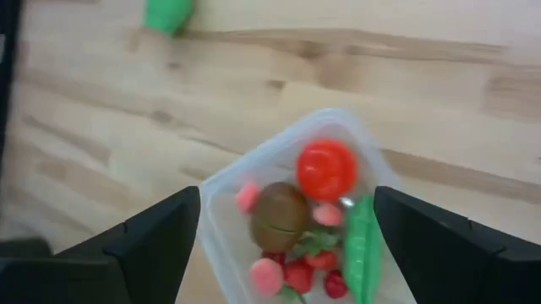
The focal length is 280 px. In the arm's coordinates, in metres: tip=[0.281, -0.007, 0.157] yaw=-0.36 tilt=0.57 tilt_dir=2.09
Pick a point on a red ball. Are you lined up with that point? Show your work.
Red ball: at (326, 169)
Going straight down, the gripper lands at: (352, 174)
Offset right in the image ≈ -0.019 m
Offset up in the image ≈ 0.003 m
Image right, in the arm's axes = (cos(yaw), sin(yaw)) = (cos(-0.36), sin(-0.36)) = (0.936, -0.352)
Image up, in the arm's axes = (-sin(yaw), cos(yaw)) = (0.352, 0.936)
Move = offset right * image right + offset up * image up = -0.019 * (0.936, -0.352) + 0.003 * (0.352, 0.936) = (-0.017, 0.009) m
Target = tip + move = (0.281, -0.007) + (-0.017, 0.009) = (0.264, 0.002) m
Distance to move = sqrt((-0.017)^2 + 0.009^2) = 0.019 m
Lined up (within 0.02 m)? 0.019 < 0.02, so yes
